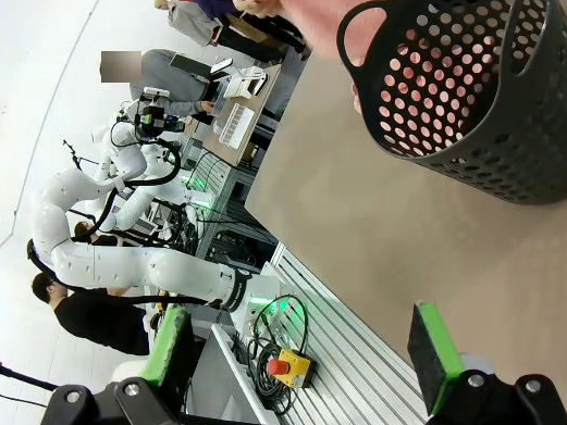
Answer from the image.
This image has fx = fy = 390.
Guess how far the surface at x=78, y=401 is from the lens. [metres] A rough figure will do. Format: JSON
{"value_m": 0.10}
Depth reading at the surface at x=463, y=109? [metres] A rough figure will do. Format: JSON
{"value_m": 0.48}
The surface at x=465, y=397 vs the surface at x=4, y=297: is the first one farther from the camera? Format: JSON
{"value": false}
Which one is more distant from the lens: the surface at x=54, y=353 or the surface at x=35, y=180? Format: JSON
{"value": "surface at x=35, y=180"}
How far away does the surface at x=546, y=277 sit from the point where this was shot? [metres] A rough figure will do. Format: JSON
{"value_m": 0.36}
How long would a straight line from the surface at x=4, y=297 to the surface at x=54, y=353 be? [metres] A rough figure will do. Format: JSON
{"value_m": 0.75}
